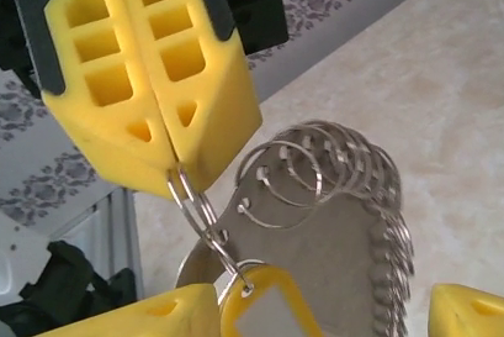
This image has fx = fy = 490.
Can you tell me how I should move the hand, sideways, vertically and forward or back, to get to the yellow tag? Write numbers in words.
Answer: Left by one centimetre, then down by three centimetres, then forward by two centimetres.
